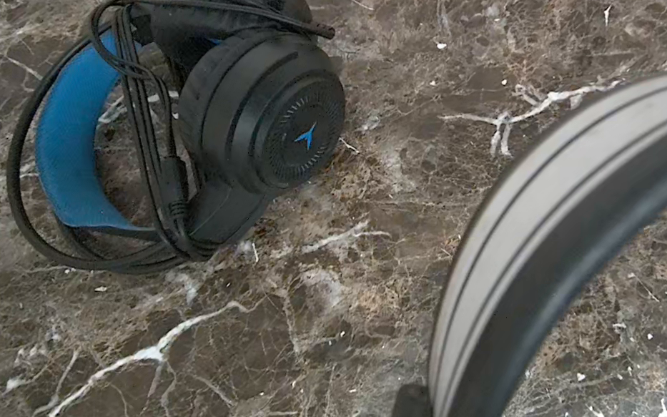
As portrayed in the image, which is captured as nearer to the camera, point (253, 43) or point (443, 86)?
point (253, 43)

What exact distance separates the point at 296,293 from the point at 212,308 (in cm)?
5.5

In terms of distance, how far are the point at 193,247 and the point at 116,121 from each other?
0.147 m

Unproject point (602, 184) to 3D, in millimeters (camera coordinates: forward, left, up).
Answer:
(60, -37, 3)

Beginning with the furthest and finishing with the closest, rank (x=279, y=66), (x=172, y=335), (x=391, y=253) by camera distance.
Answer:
1. (x=172, y=335)
2. (x=391, y=253)
3. (x=279, y=66)

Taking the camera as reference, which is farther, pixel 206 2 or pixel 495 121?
pixel 495 121

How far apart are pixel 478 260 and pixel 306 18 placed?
268 millimetres

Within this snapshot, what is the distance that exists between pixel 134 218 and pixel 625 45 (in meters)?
0.381

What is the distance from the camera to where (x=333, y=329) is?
334 mm

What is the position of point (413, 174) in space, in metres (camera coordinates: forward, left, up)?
(0.342, -0.059, 0.023)

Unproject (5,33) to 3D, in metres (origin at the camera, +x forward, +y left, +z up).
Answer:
(0.441, 0.255, 0.135)

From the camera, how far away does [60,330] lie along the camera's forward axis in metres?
0.376

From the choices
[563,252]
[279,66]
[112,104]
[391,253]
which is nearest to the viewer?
[563,252]

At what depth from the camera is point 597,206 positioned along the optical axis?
5.8cm

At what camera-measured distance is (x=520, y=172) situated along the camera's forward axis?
8.2 cm

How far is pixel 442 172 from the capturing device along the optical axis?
0.337m

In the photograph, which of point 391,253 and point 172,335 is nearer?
point 391,253

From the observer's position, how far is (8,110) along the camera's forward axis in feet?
1.390

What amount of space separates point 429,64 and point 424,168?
0.259 ft

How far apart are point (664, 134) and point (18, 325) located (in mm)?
414

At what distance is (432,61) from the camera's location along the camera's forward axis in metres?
0.356

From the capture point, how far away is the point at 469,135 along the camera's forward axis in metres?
0.338

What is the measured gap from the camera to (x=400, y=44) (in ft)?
1.196
